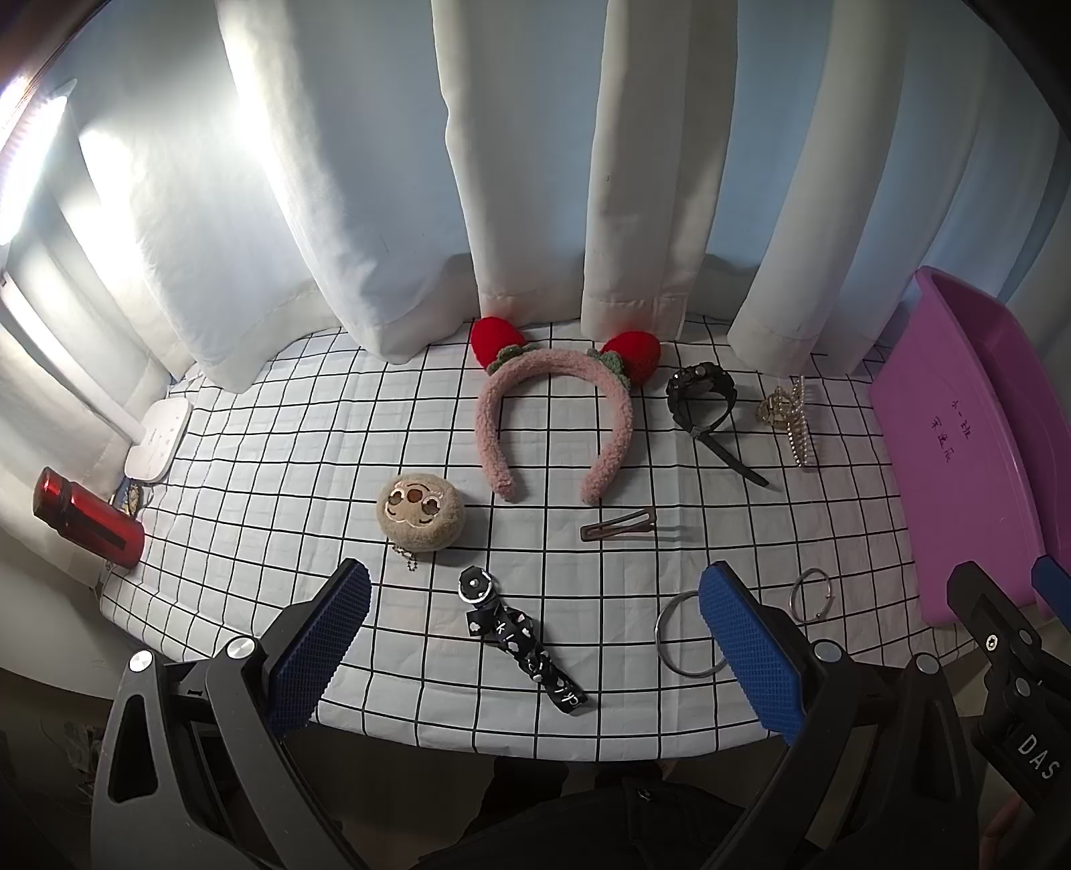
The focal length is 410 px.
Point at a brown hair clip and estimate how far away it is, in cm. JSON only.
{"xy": [620, 524], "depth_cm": 33.9}
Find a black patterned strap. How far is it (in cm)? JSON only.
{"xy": [519, 636], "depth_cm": 28.5}
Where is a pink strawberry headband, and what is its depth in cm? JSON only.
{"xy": [554, 415], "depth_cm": 39.8}
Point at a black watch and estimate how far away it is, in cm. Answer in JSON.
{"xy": [703, 402], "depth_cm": 39.5}
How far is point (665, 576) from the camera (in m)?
0.32
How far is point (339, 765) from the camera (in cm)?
70.3
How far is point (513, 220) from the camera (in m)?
0.32
